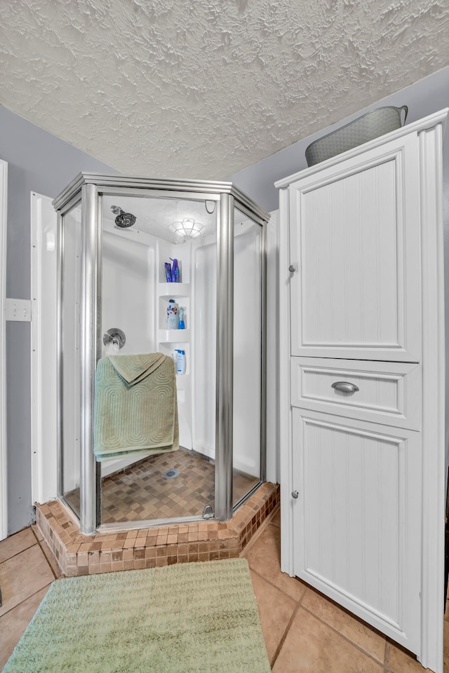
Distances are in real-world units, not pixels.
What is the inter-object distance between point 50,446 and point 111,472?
38cm

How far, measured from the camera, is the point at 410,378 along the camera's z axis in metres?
0.81

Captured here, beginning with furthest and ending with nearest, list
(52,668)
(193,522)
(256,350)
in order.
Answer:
(256,350), (193,522), (52,668)

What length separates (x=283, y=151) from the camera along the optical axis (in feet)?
5.03

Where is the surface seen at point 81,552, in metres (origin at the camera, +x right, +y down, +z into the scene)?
(-0.58, 0.87, 1.07)

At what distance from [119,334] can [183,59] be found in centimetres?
115

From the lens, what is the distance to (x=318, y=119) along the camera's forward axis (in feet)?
4.34

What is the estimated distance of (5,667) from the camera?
0.78 metres

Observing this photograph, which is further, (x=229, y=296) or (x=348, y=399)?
(x=229, y=296)

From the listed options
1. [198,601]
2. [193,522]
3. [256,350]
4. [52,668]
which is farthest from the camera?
[256,350]

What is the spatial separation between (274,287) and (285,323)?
52 centimetres

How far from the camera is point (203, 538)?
114 cm

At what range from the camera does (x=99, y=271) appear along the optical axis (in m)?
1.18

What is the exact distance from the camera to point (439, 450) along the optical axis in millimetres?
771

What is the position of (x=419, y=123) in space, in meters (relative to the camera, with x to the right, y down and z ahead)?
(0.57, -0.63, 0.78)

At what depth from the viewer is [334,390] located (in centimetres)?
97

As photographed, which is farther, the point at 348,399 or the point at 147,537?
the point at 147,537

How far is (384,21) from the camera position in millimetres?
904

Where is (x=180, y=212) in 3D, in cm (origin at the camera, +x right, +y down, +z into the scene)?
(-22, -62, 133)

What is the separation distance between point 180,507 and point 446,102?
2.11 metres

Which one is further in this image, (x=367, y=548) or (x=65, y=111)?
(x=65, y=111)

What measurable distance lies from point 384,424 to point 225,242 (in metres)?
0.97

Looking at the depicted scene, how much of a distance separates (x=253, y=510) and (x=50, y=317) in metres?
1.44
